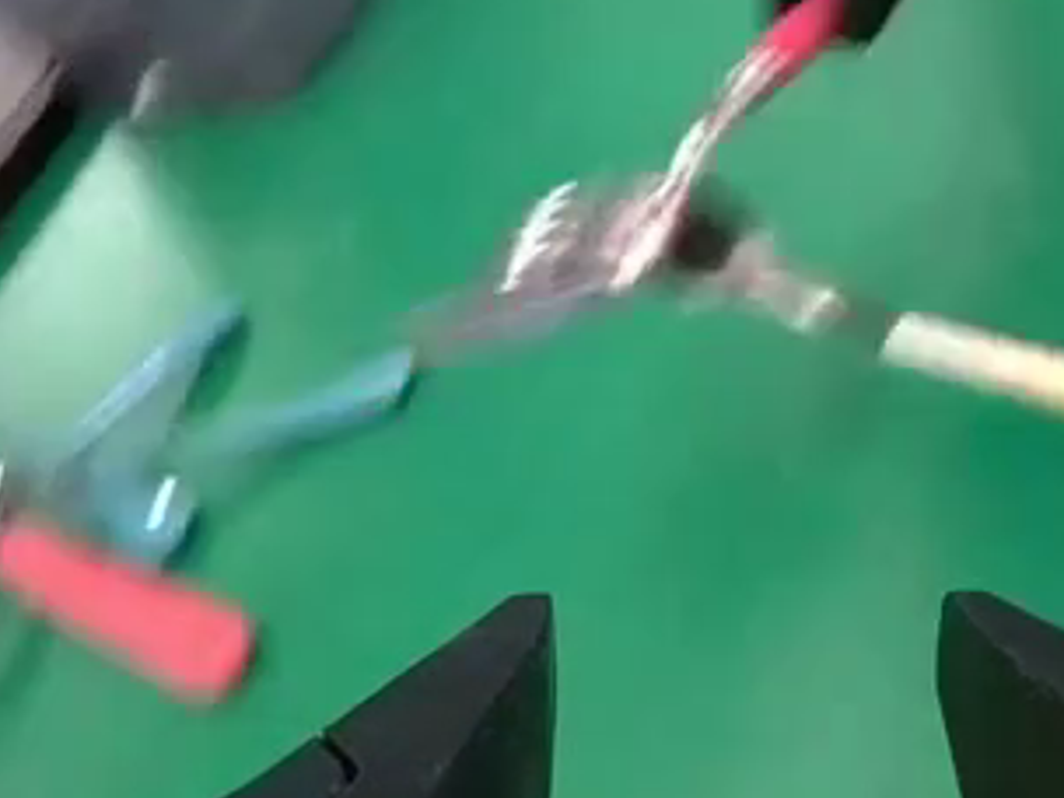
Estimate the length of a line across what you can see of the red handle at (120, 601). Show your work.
Physical size ≈ 2.3 cm
Edges: (102, 648), (134, 567)
Apparent size = √((134 − 102)² + (648 − 567)²) = 87 px
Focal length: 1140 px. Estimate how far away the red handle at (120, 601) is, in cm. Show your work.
Depth = focal length × physical size ÷ apparent size = 1140 × 2.3 ÷ 87 = 30.1 cm
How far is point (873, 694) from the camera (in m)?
0.23
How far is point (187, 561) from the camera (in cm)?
31.6
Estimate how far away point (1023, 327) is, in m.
0.27
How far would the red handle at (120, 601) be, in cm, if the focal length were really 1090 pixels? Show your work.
Depth = focal length × physical size ÷ apparent size = 1090 × 2.3 ÷ 87 = 28.8 cm
